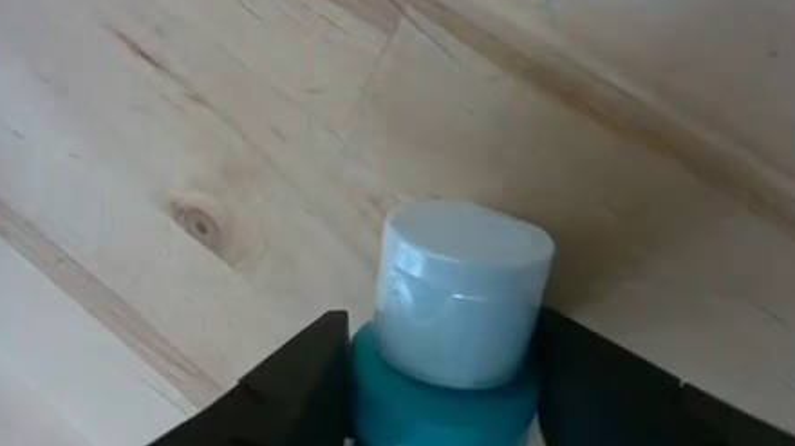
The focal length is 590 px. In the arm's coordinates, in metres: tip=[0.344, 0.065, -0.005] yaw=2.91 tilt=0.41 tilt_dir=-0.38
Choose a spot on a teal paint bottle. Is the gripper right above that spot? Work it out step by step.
Teal paint bottle: at (445, 387)
Where the gripper would land: (446, 331)
Offset right in the picture ≈ 0.007 m
Offset up in the picture ≈ 0.002 m
Picture right, in the arm's axes = (cos(yaw), sin(yaw)) = (cos(2.91), sin(2.91)) = (-0.973, 0.230)
Picture up, in the arm's axes = (-sin(yaw), cos(yaw)) = (-0.230, -0.973)
Move = offset right × picture right + offset up × picture up = 0.007 × (-0.973, 0.230) + 0.002 × (-0.230, -0.973) = (-0.007, 0.000) m
Goal = tip + move = (0.344, 0.065) + (-0.007, 0.000) = (0.337, 0.065) m
Length of the move = √((-0.007)² + 0.000²) = 0.007 m
Lined up (within 0.02 m)? 0.007 < 0.02, so yes
